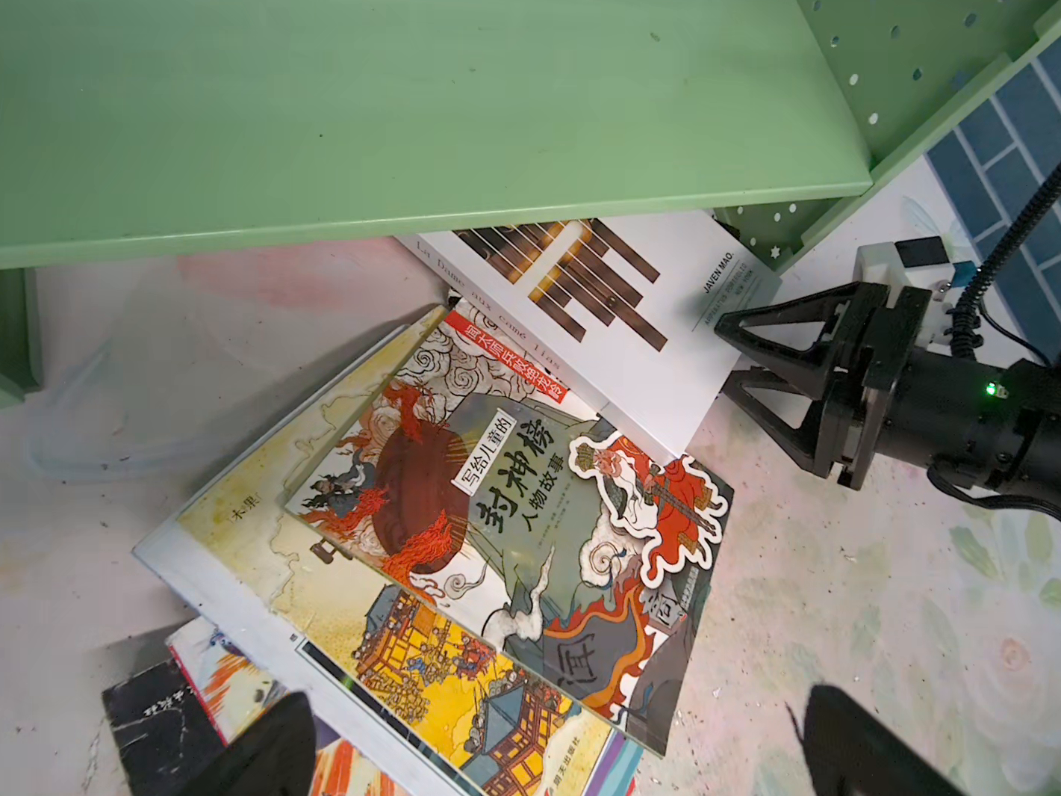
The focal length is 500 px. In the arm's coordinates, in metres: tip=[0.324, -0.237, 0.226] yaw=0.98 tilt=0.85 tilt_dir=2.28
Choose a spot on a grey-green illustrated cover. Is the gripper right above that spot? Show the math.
Grey-green illustrated cover: at (520, 512)
Spot straight below the gripper: (449, 652)
Error right in the image ≈ 0.037 m
Error up in the image ≈ 0.069 m
Image right, in the arm's axes = (cos(yaw), sin(yaw)) = (cos(0.98), sin(0.98)) = (0.557, 0.830)
Image up, in the arm's axes = (-sin(yaw), cos(yaw)) = (-0.830, 0.557)
Move = error right × image right + error up × image up = 0.037 × (0.557, 0.830) + 0.069 × (-0.830, 0.557) = (-0.037, 0.069) m
Goal = tip + move = (0.324, -0.237) + (-0.037, 0.069) = (0.287, -0.168) m
Distance to move = √((-0.037)² + 0.069²) = 0.078 m
Lined up (within 0.02 m)? 0.078 ≥ 0.02, so no
